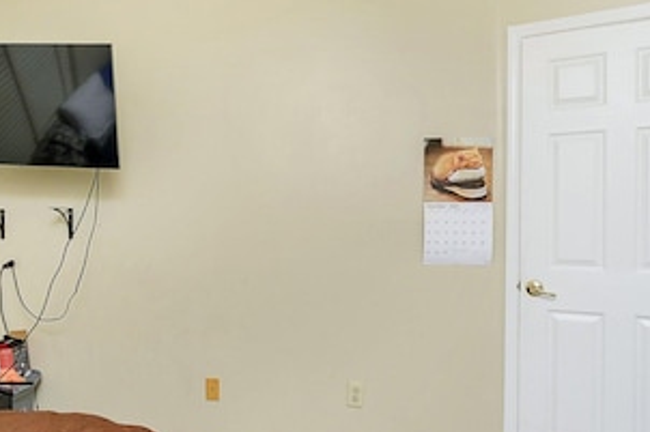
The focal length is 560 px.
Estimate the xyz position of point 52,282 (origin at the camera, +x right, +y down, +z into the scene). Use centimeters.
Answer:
(-149, 36, 292)

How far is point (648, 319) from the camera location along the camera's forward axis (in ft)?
8.35

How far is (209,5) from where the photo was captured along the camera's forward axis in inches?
112

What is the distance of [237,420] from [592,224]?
1929mm

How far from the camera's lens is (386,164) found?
284cm

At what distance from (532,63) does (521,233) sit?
30.7 inches

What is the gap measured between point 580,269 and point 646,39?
999 mm

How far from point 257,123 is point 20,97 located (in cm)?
115

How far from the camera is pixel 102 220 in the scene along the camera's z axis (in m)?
2.91

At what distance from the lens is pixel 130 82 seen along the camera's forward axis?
2871mm

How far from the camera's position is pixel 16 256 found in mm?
2927

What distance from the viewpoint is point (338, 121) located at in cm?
284

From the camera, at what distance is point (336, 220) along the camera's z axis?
286 centimetres

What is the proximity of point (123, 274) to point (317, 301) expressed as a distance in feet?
3.41

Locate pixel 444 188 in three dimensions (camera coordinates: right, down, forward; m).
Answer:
(0.55, -0.14, 2.80)

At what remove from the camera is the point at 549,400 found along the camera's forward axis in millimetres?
2723

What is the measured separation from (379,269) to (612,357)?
1.04 metres

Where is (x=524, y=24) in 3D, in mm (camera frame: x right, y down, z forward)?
(893, -888, 2708)
